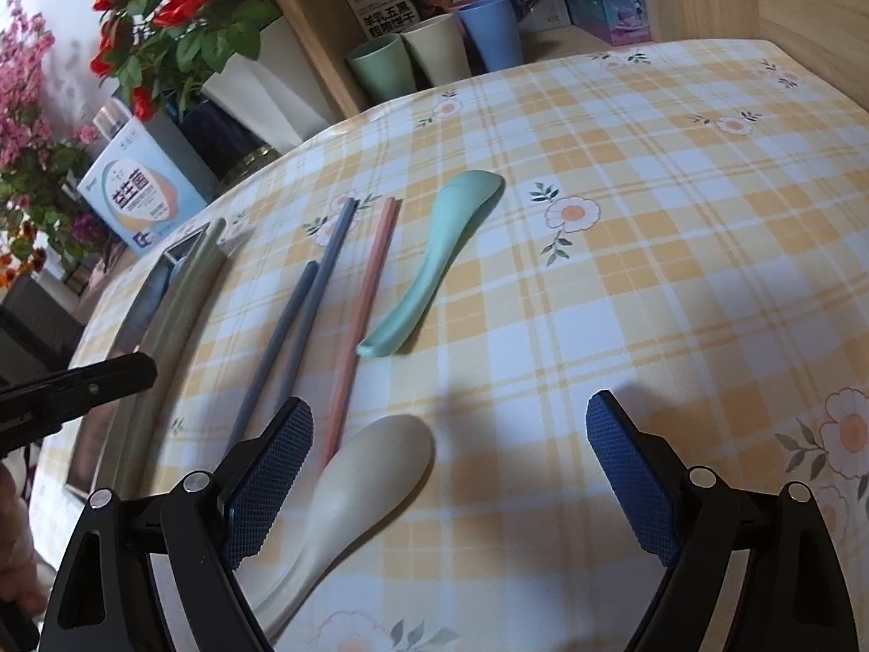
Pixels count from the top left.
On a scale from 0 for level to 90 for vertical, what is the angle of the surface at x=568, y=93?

0 degrees

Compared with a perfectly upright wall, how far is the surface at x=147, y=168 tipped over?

2 degrees

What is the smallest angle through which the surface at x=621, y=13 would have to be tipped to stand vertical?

1 degree

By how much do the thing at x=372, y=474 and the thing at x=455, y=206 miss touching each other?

0.029 meters

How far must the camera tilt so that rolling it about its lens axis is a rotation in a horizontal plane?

42 degrees

